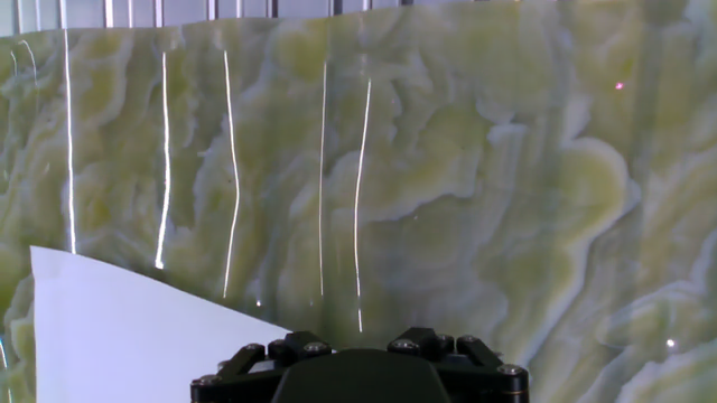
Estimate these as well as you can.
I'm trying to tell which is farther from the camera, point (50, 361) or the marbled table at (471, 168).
point (50, 361)
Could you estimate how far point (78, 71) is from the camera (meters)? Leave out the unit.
0.336
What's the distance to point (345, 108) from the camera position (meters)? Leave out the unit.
0.283
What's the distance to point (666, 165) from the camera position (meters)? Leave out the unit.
0.241
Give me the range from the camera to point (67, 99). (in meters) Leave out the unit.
0.343
